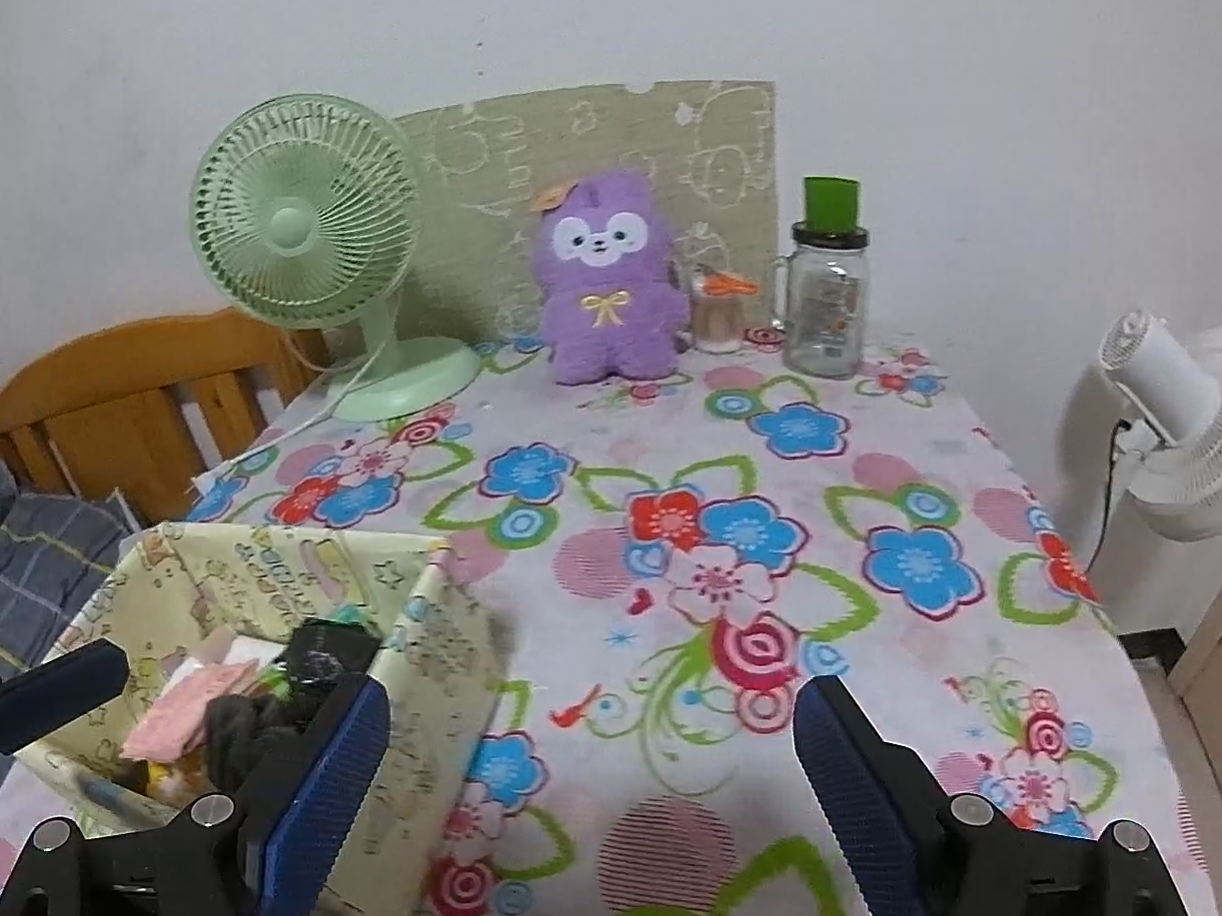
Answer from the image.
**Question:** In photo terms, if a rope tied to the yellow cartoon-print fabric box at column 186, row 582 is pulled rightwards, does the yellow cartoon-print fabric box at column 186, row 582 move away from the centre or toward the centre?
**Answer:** toward the centre

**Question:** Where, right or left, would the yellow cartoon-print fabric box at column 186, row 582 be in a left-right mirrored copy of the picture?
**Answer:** right

